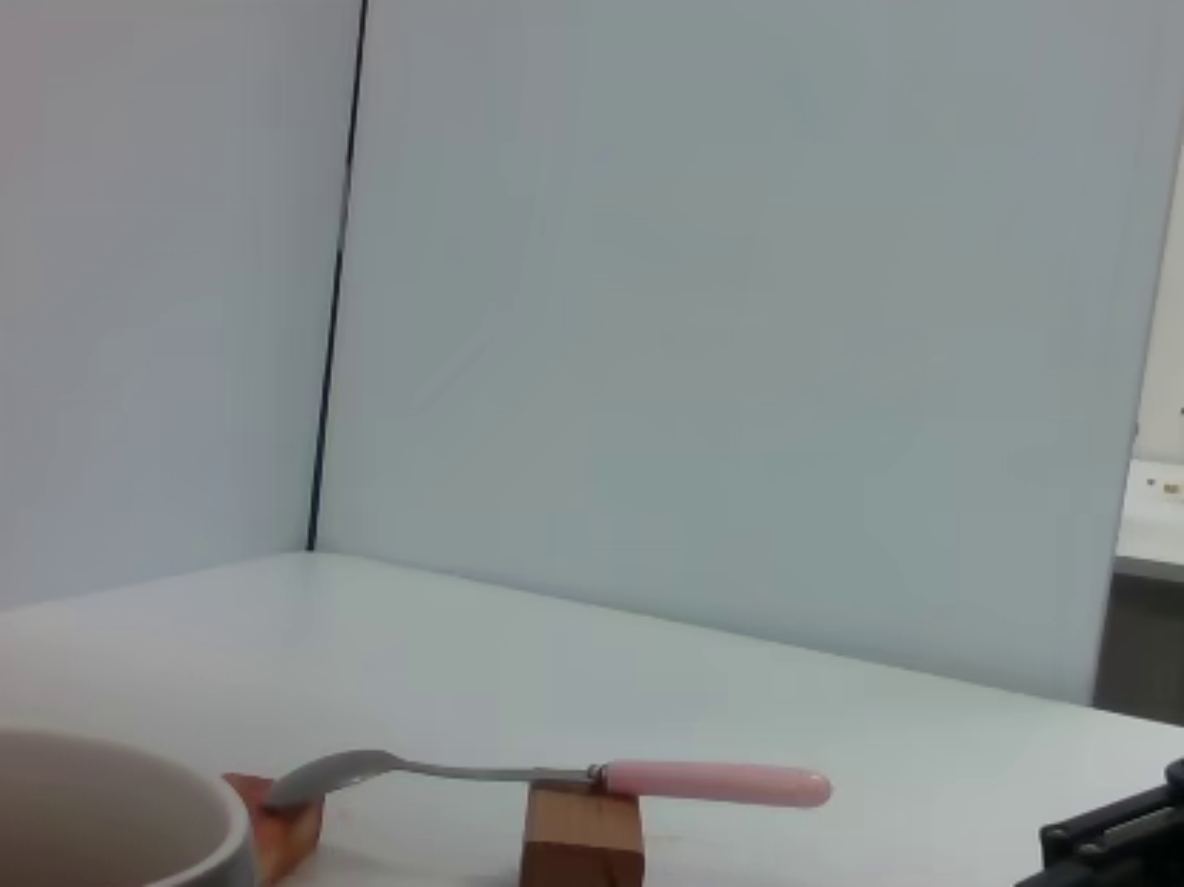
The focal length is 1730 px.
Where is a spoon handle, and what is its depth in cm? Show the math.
Pixel: (766, 785)
Opposite edges: (600, 777), (831, 788)
Apparent span = √((831 − 600)² + (788 − 777)²) = 231 px
Physical span ≈ 6.3 cm
Depth = focal length × physical span / apparent span = 1730 × 6.3 / 231 = 47.2 cm
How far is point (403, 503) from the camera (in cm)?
90.9
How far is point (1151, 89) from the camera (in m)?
0.753
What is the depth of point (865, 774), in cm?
62.0
